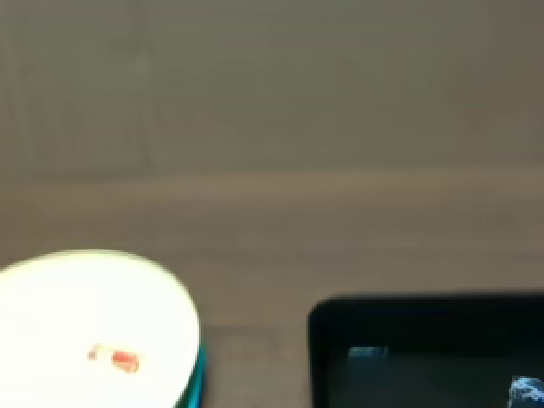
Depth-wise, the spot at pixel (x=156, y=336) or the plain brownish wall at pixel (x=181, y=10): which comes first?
the spot at pixel (x=156, y=336)
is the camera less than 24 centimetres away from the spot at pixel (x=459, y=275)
no
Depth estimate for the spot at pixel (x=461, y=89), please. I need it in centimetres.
60.1 centimetres
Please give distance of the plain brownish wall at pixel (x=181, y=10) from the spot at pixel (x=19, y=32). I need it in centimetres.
16.8 centimetres
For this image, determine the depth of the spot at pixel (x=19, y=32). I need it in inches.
22.9 inches
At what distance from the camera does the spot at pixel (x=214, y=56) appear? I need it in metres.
0.590 metres
